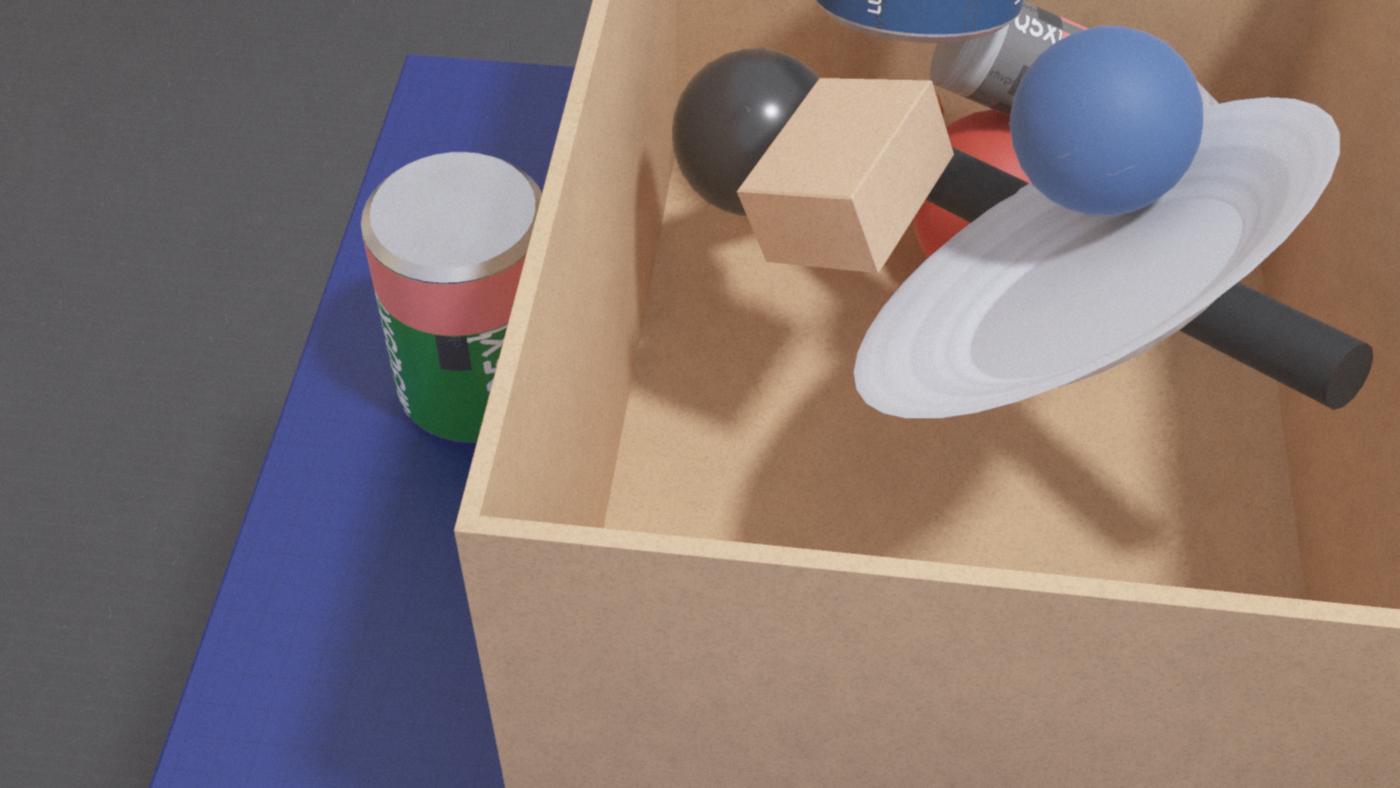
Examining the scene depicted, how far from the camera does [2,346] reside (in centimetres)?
156.8

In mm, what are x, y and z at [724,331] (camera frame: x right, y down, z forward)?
(11, -29, 753)

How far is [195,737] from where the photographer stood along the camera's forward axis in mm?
624

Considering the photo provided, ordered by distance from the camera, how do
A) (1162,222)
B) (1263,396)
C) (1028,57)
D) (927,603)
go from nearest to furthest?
(927,603) → (1162,222) → (1028,57) → (1263,396)

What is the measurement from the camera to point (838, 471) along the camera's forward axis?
70.2cm

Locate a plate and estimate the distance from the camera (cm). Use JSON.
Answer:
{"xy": [1093, 274], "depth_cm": 57.1}

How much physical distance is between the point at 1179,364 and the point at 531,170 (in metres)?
0.331

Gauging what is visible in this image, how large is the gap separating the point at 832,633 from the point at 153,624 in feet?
3.503

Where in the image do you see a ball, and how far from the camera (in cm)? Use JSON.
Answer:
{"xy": [1106, 120], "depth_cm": 54.7}

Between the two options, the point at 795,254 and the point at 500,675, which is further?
the point at 795,254

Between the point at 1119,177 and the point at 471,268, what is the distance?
0.245m

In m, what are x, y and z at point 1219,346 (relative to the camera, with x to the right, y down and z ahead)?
(0.183, -0.017, 0.572)

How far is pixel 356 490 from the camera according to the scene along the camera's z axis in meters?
0.698

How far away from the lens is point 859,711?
18.36 inches

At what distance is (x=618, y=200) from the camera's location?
0.632 metres

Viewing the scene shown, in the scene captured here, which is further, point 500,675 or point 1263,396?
point 1263,396

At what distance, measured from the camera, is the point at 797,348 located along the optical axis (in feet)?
2.448

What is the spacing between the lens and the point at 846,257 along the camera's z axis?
58.0cm

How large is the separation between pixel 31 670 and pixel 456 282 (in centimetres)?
88.9
